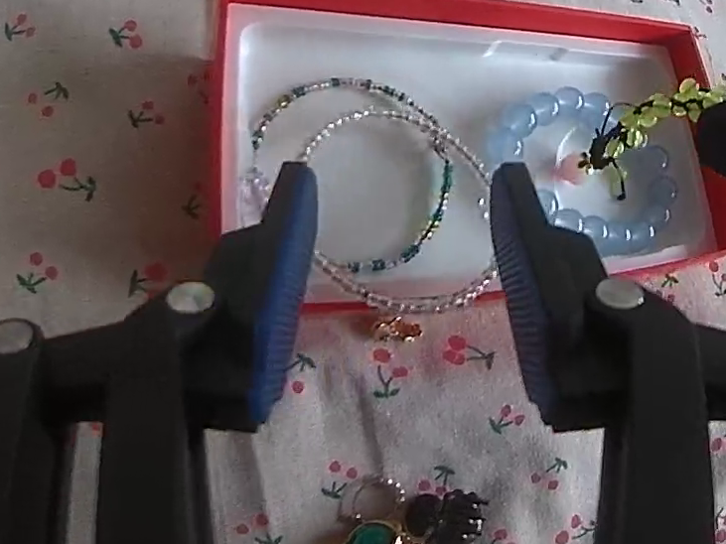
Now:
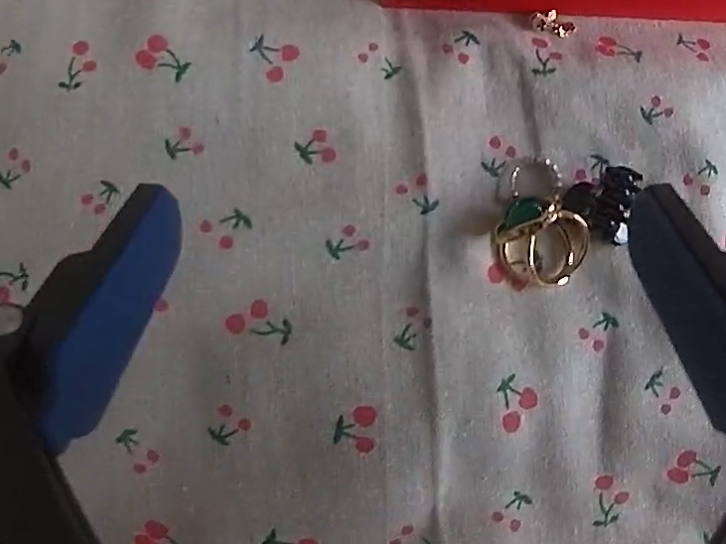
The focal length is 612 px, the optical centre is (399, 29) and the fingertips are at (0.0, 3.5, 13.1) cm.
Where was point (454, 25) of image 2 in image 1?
[286, 346]
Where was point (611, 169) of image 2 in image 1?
[456, 491]
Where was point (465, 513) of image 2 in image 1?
out of view
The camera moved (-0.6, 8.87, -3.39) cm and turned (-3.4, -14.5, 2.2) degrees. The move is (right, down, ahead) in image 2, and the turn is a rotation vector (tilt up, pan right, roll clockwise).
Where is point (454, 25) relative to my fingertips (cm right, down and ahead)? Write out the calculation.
In image 1: (286, 346)
Lens distortion: too large to triangulate
Depth ≈ 20.8 cm
Right of the camera = (x − centre x) × depth ÷ focal length = (454 − 399) × 20.8 ÷ 612 = 1.9 cm
Down from the camera = (y − centre y) × depth ÷ focal length = (25 − 29) × 20.8 ÷ 612 = -0.1 cm
From the fingertips = (right, down, depth) − fingertips = (1.9, -0.1, 20.8) − (0.0, 3.5, 13.1) = (1.9, -3.6, 7.7) cm
Is that point where the fingertips would close? no
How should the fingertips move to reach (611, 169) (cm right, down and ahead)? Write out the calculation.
In image 1: (456, 491)
Lens distortion: too large to triangulate
Depth ≈ 17.4 cm
Right of the camera ≈ 6.4 cm
Down from the camera ≈ 4.2 cm
From the fingertips = (right, down, depth) − fingertips = (6.4, 4.2, 17.4) − (0.0, 3.5, 13.1) = (6.4, 0.7, 4.3) cm
Is that point where the fingertips would close? no
